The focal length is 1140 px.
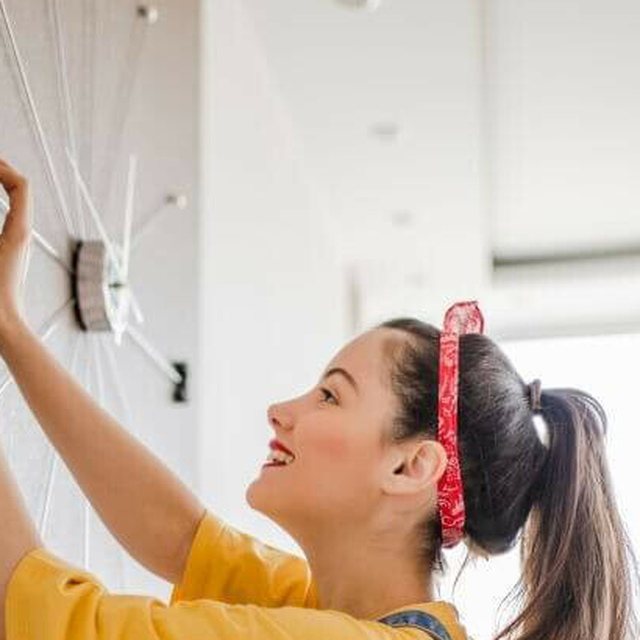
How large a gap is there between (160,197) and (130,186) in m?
0.15

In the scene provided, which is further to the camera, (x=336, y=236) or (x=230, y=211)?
(x=336, y=236)

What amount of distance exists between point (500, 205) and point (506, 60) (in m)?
1.14

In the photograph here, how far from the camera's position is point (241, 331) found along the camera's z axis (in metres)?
2.26

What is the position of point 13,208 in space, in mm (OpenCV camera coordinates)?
(-262, -95, 996)

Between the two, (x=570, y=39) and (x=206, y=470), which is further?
(x=570, y=39)

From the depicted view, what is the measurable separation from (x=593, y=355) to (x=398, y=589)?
401 cm

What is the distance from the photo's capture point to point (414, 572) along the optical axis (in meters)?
1.15

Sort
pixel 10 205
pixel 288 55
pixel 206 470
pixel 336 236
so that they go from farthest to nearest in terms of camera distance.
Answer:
pixel 336 236
pixel 288 55
pixel 206 470
pixel 10 205

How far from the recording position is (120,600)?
802 millimetres

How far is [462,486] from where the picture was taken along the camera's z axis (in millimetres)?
1165

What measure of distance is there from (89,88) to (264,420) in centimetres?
134

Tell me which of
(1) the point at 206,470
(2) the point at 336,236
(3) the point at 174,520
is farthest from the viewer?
(2) the point at 336,236

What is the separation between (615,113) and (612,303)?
5.72 ft

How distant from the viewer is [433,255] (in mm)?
4194

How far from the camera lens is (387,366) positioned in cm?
117

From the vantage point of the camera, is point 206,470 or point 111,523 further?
point 206,470

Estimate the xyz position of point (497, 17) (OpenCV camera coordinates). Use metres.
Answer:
(0.40, -0.69, 2.62)

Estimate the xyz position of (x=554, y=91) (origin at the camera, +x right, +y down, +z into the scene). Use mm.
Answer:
(617, -599, 2994)

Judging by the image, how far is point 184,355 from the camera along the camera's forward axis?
173cm

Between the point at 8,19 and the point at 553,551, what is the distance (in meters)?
0.74

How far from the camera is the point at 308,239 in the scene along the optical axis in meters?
3.33

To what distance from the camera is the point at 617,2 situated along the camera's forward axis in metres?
2.51
